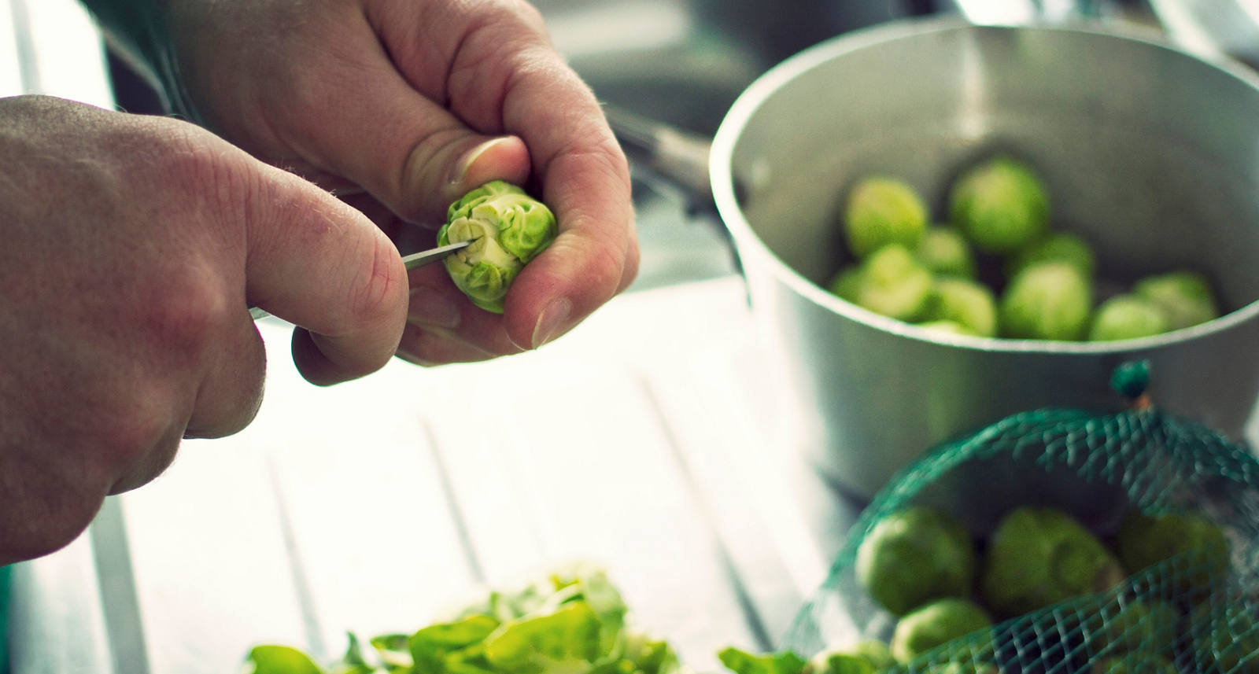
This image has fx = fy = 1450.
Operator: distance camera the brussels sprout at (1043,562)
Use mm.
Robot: 452 mm or so.
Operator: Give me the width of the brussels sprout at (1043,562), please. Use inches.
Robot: Maybe 1.2 in.
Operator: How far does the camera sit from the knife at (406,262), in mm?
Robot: The depth is 349 mm.
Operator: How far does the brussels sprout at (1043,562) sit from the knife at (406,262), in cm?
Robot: Roughly 22.7 cm in a straight line.
